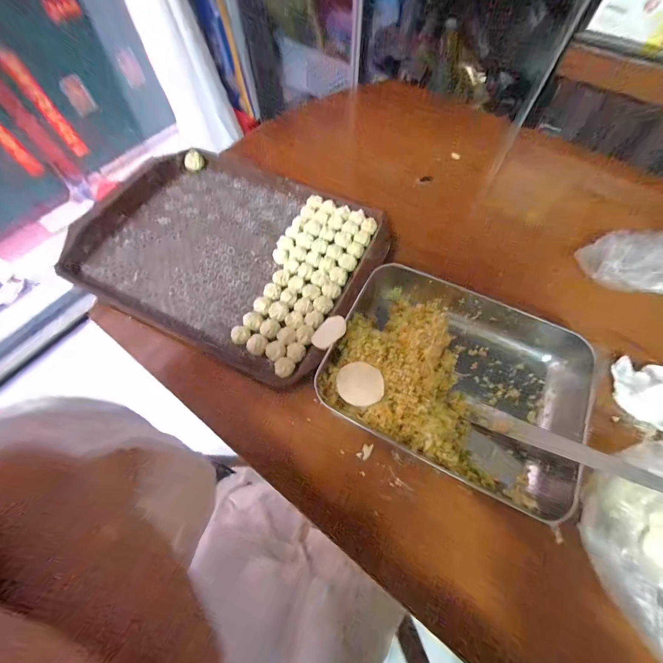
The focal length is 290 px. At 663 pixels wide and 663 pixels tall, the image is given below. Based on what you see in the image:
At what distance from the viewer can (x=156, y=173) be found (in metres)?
0.48

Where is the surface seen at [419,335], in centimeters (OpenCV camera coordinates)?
(9.6, 0.5, 31.5)

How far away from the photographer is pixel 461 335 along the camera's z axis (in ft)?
1.18

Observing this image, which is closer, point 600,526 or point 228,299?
point 600,526

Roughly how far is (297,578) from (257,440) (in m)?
0.21

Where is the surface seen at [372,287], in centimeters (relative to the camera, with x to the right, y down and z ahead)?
(5.4, -5.8, 38.1)

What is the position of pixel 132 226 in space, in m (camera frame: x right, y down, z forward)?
(-0.309, -0.163, 0.448)

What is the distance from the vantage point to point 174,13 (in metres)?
0.89

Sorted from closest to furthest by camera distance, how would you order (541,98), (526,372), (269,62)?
(526,372) → (541,98) → (269,62)

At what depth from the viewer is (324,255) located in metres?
0.40

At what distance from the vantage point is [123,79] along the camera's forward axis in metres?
1.32

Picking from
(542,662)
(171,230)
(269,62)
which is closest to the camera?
(542,662)

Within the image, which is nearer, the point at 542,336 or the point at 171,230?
the point at 542,336

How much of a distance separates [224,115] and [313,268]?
108.2 cm

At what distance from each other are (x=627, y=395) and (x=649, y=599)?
182 mm

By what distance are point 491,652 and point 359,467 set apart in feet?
0.59

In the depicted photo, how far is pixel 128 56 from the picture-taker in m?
1.30

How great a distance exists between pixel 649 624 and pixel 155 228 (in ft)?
2.19

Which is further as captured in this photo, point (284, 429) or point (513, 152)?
point (513, 152)

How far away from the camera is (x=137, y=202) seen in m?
0.45

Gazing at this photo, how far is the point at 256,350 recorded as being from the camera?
0.34 m

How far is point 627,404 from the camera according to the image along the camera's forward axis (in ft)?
1.04

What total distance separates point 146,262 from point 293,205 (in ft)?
0.76
